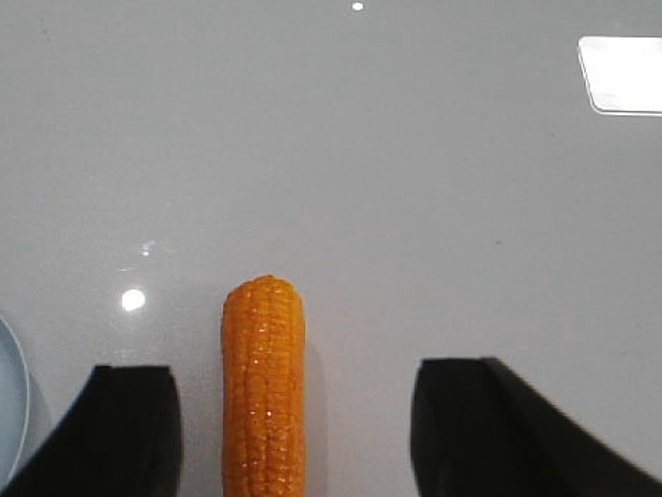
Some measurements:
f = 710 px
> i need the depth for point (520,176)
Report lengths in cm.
It's 46.8 centimetres away.
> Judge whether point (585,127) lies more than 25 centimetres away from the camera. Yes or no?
Yes
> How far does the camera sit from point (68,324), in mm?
The depth is 397 millimetres.
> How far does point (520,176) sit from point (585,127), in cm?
Best guess: 6.7 centimetres.
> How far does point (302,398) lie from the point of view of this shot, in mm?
Its depth is about 346 millimetres.
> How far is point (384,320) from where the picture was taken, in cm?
About 40.7 centimetres from the camera.
